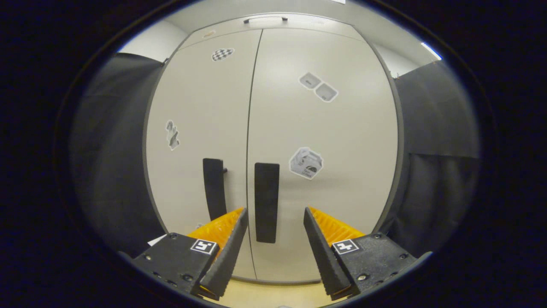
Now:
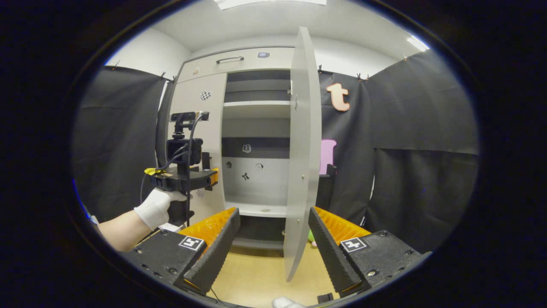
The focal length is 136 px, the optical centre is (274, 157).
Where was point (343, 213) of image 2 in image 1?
hidden
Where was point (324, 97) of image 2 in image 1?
hidden
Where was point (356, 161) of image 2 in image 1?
hidden
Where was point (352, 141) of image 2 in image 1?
hidden
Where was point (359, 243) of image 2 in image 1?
on the gripper
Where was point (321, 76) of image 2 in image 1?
hidden
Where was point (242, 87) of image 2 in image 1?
hidden
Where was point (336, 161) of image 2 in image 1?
hidden
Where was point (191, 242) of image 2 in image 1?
on the gripper
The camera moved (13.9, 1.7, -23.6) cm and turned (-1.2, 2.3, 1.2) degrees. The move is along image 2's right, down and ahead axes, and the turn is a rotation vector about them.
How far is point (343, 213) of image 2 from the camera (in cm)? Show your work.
Match in image 1: hidden, so can't triangulate
Depth ≈ 102.6 cm
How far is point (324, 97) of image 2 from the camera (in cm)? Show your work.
Match in image 1: hidden, so can't triangulate
Depth ≈ 94.6 cm
